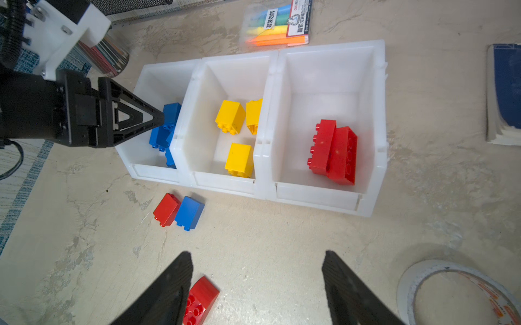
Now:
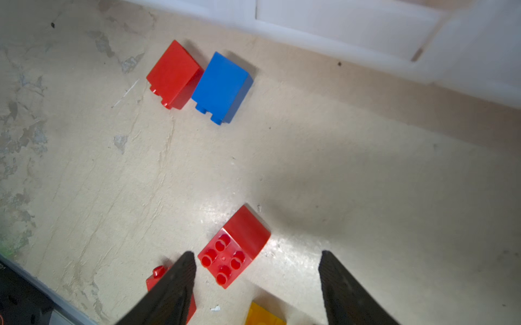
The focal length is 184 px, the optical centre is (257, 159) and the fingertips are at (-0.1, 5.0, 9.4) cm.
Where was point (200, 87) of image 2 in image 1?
[179, 212]
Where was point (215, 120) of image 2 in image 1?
[186, 229]
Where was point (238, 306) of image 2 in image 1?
out of view
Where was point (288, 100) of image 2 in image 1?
[221, 211]
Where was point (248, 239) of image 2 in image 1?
[205, 296]
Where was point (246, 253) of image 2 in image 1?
[204, 306]
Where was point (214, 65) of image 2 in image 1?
[185, 201]
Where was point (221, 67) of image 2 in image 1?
[188, 201]
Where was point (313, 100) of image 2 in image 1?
[232, 209]
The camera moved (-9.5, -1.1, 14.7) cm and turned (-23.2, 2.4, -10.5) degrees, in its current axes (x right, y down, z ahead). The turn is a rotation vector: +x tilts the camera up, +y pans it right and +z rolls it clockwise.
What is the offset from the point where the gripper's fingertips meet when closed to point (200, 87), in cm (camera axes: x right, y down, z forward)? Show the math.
In image 1: (179, 212)
Lens distortion: small, but non-square pixels can throw off triangulation
Depth ≈ 14.3 cm
Right of the camera ≈ -4.4 cm
Down from the camera ≈ -5.3 cm
Offset = (right, down, depth) - fingertips = (-4.4, -5.3, 14.3) - (-0.1, 5.0, 9.4) = (-4.3, -10.3, 4.9) cm
Between the fingers? no
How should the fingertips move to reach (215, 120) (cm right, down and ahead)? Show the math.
In image 1: (186, 229)
Lens distortion: small
Without the rotation = (186, 229) rotated by (23.2, -2.4, 10.5) degrees = (176, 138)
Disparity in x = 176 - 215 = -39 px
Pixels from centre = 176 - 257 = -81 px
Depth = (focal length · move right - pixels from centre · move ahead) / disparity = (184 · (-9.5) - (-81) · 14.7) / (-39) = (-1748 - (-1190.7)) / (-39) = -557.3 / (-39) = 14.3 cm
Right of the camera ≈ -3.3 cm
Down from the camera ≈ -2.9 cm
Offset = (right, down, depth) - fingertips = (-3.3, -2.9, 14.3) - (-0.1, 5.0, 9.4) = (-3.2, -7.9, 4.9) cm
Between the fingers? no
